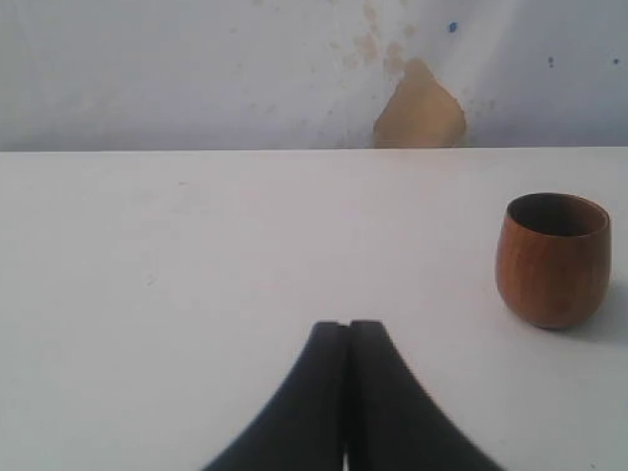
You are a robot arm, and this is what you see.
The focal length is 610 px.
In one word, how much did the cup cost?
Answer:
Unknown
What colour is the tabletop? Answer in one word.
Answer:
White
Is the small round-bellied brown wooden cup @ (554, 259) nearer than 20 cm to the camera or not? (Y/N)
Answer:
N
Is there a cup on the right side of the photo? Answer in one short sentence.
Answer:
Yes, there is a cup on the right side.
